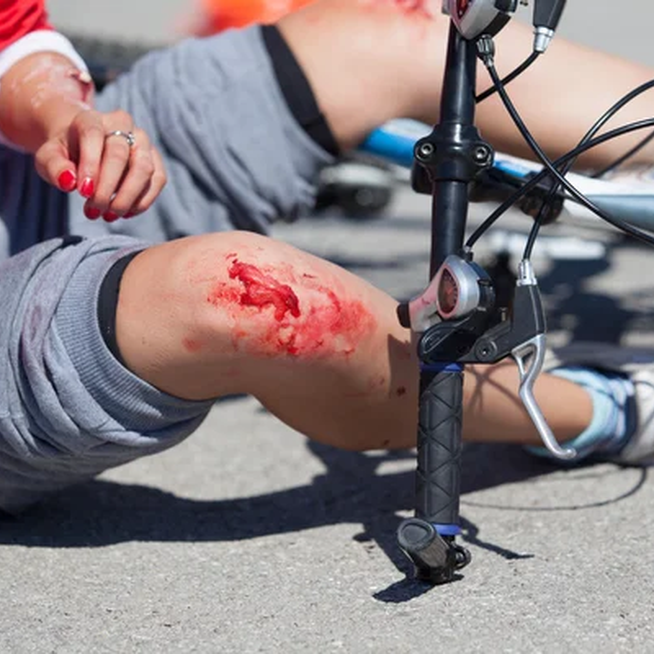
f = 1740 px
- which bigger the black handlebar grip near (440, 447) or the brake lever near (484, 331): the brake lever
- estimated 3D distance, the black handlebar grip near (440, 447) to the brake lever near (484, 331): 9 cm
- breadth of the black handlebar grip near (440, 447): 3 cm
